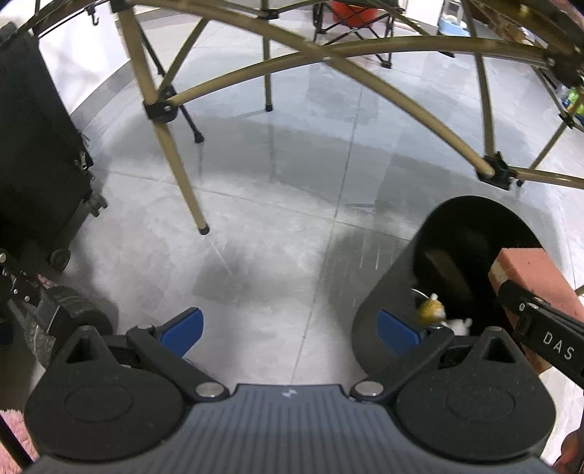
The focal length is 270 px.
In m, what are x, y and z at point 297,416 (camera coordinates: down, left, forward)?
(0.038, -0.002, 0.051)

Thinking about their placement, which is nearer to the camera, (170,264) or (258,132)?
(170,264)

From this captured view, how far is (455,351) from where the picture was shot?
7.9 centimetres

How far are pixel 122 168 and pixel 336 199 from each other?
0.582 metres

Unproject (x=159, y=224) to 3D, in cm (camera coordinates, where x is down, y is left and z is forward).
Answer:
(-4.3, 29.1, 55.3)

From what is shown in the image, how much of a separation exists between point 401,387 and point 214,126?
0.775 m

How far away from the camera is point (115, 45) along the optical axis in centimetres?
70.6

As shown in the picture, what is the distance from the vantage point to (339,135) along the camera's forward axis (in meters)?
0.678

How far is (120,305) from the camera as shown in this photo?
0.469 meters

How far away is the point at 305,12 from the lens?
1251 mm

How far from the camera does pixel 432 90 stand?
83.2 centimetres

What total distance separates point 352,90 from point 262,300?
2.396 feet

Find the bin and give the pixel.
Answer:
(387,303)

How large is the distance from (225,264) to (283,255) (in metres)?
0.113

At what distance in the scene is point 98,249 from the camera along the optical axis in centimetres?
52.4

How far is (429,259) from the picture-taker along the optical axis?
0.382 meters

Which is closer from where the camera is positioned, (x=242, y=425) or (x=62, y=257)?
(x=242, y=425)

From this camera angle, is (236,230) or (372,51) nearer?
(372,51)
